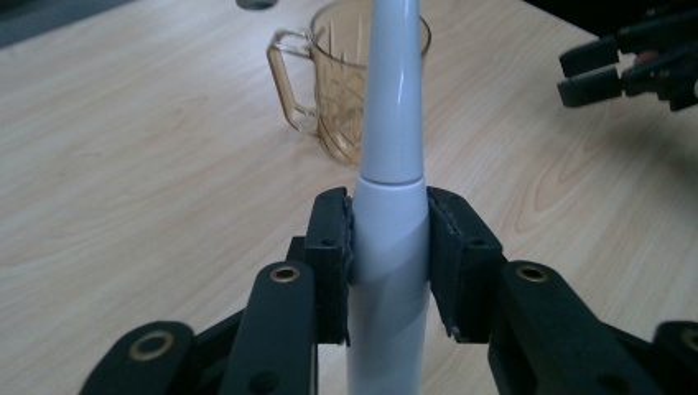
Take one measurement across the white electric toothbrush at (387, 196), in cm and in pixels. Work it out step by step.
Actual size ≈ 1.8 cm
Endpoints: (354, 196), (425, 198)
Size in pixels = √((425 - 354)² + (198 - 196)²) = 71 px
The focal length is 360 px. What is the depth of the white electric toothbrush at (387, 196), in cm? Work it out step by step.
Depth = focal length × actual size / size in pixels = 360 × 1.8 / 71 = 9.1 cm
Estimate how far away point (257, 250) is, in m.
0.249
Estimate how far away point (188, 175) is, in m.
0.281
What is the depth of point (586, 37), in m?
0.410
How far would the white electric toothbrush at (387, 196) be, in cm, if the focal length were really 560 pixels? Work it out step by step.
Depth = focal length × actual size / size in pixels = 560 × 1.8 / 71 = 14.2 cm
